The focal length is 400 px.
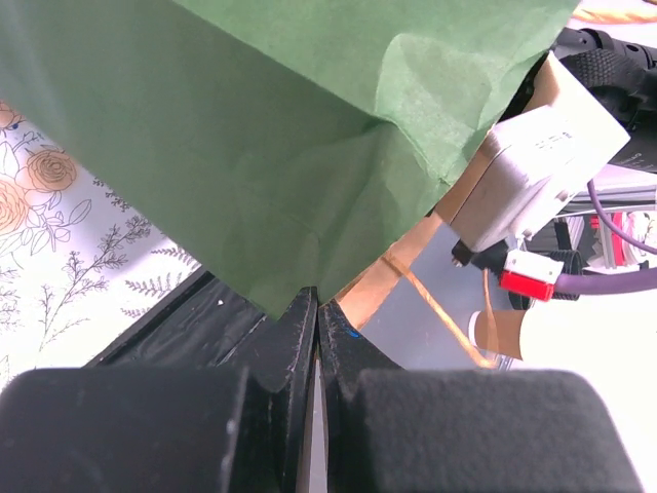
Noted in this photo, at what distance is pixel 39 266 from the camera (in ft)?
0.823

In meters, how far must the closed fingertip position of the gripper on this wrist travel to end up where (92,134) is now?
0.115

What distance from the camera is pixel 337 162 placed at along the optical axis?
111 millimetres

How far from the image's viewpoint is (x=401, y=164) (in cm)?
10.0

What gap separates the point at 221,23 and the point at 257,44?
1.4 cm

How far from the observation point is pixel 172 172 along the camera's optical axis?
147 mm

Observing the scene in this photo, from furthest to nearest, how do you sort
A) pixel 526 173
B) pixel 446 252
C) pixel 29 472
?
pixel 446 252 > pixel 526 173 > pixel 29 472

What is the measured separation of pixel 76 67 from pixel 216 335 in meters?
0.238

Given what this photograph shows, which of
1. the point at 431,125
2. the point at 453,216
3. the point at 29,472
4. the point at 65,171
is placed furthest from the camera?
the point at 65,171

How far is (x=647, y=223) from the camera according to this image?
124.8 cm

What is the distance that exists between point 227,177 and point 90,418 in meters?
0.110

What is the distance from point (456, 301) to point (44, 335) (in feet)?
1.834

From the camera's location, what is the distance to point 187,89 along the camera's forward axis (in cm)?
12.7

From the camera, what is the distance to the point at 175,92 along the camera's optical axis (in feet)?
0.426

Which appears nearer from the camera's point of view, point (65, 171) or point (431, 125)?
point (431, 125)

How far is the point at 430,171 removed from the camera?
9.9 cm

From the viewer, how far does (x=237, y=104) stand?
11.9cm

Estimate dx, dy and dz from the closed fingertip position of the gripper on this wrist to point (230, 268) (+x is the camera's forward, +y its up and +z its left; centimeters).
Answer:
(0.3, 1.1, 3.3)

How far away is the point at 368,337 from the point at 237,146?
0.072 metres

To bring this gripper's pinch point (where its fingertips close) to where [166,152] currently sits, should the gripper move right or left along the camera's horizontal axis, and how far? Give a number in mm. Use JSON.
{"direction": "left", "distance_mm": 54}

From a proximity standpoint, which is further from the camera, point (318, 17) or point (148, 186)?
point (148, 186)

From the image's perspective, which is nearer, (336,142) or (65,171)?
(336,142)

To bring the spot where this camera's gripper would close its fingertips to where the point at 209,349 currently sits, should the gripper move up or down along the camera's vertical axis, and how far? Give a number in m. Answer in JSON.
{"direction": "down", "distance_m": 0.065}

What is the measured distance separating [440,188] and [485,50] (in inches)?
1.63

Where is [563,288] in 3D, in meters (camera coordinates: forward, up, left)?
(0.146, -0.014, -0.089)

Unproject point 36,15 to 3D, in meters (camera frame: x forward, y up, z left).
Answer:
(0.147, 0.086, 0.105)

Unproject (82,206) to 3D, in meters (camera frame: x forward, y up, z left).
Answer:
(0.268, 0.029, 0.160)
